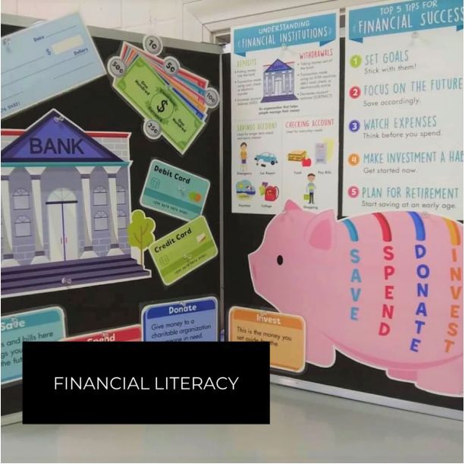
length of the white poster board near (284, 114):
0.4 metres
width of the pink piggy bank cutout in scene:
0.4 metres
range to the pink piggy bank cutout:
2.0 metres
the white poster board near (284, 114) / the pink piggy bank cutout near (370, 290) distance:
0.4 metres
